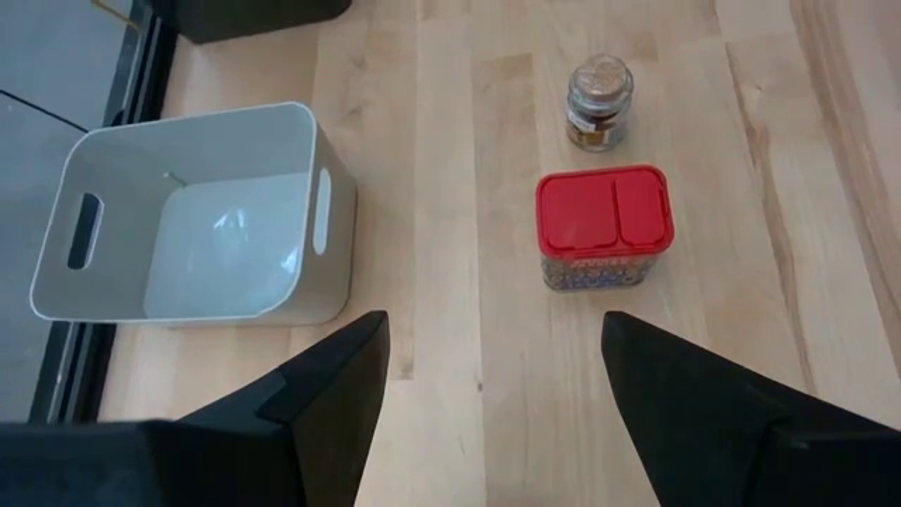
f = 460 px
<question>As the camera sees it, are both 'the gripper isn't left of the cork-topped jar' and 'the cork-topped jar isn't right of the gripper' true?</question>
<answer>No.</answer>
<question>Of two statements, 'the empty white bin seen at (185, 218) is left of the centre' and 'the empty white bin seen at (185, 218) is right of the centre', which is false, the first or the second?</question>
<answer>The second.</answer>
<question>Does moving the empty white bin seen at (185, 218) to the image centre require increasing its x-coordinate?</question>
<answer>Yes.</answer>
<question>Which side of the image centre has room free of the cork-topped jar, right or left?</question>
<answer>Left.</answer>
